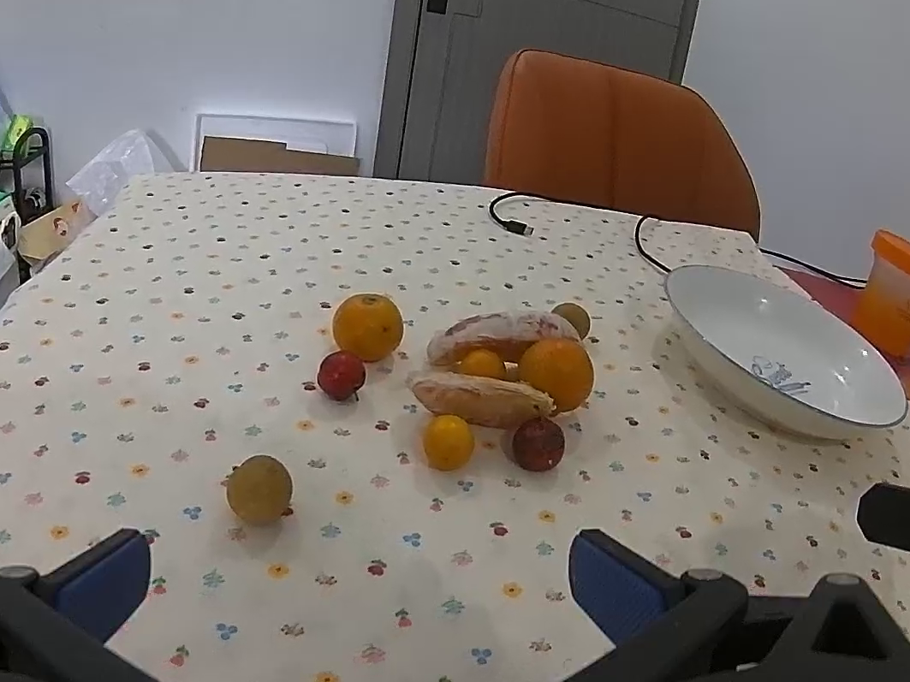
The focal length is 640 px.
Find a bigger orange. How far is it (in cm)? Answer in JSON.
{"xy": [557, 366], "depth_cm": 31.0}
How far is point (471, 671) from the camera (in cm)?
20.3
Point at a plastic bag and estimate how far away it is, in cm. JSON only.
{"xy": [124, 157], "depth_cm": 155.1}
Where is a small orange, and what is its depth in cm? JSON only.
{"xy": [448, 440], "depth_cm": 27.9}
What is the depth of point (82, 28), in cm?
149.9
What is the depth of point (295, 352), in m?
0.354
